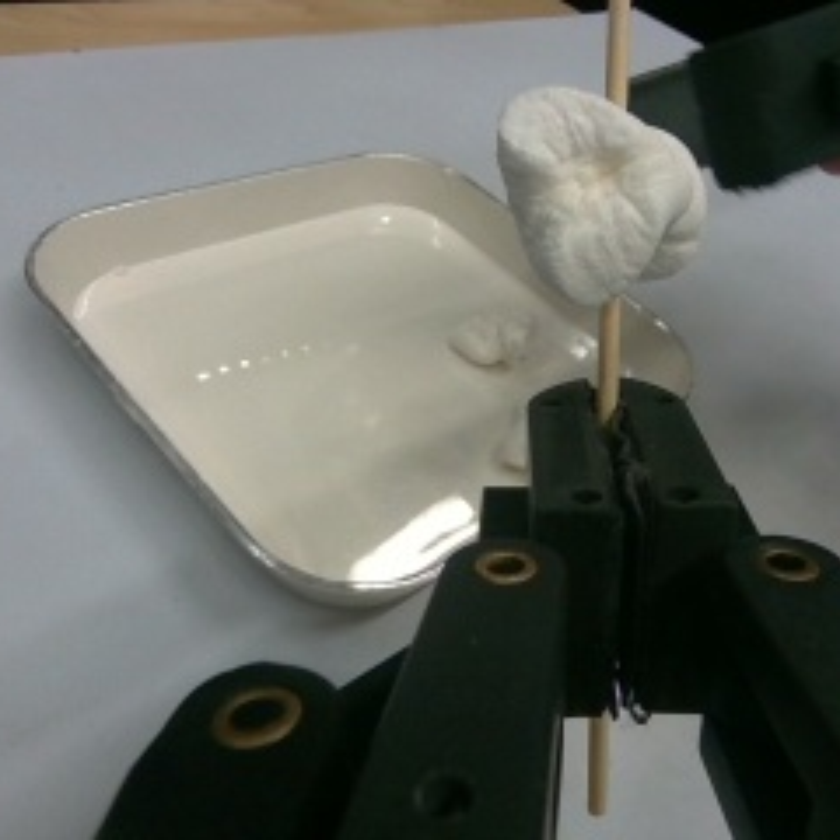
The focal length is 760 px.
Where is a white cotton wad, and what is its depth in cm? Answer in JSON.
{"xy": [603, 180], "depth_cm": 9.5}
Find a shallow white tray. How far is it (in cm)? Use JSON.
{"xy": [264, 295], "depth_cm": 23.6}
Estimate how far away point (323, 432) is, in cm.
20.4
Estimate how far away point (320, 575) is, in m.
0.174
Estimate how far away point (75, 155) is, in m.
0.264
